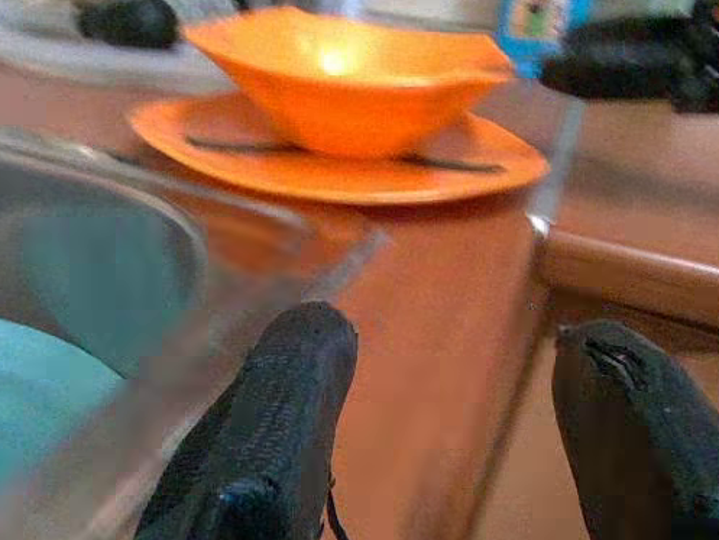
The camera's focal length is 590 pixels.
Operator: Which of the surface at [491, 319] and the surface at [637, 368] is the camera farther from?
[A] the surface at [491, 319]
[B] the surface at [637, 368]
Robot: [A]
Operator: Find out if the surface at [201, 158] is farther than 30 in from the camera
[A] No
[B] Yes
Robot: [A]
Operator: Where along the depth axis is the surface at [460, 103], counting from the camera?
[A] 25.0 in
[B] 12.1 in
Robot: [B]
